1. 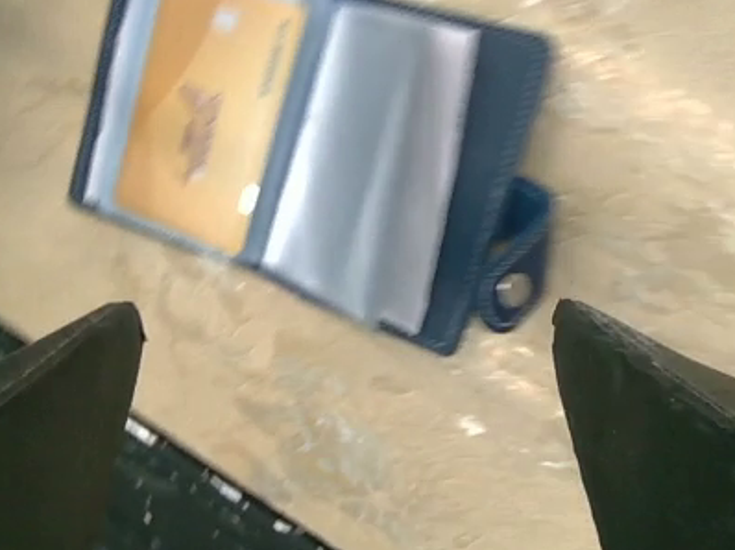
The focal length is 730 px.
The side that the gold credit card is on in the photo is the left.
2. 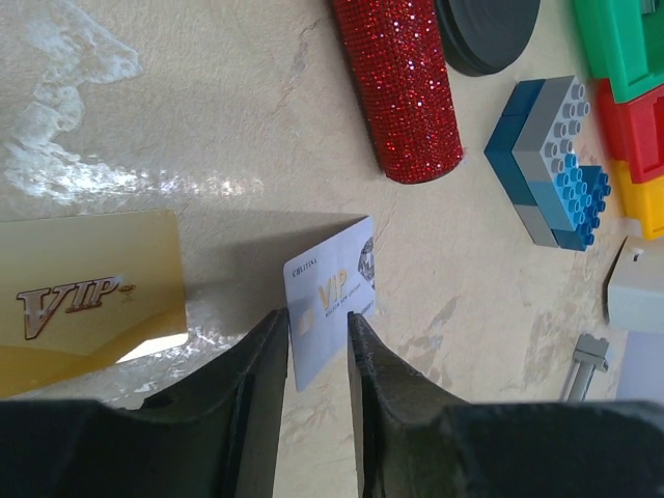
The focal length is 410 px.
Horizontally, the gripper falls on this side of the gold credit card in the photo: right
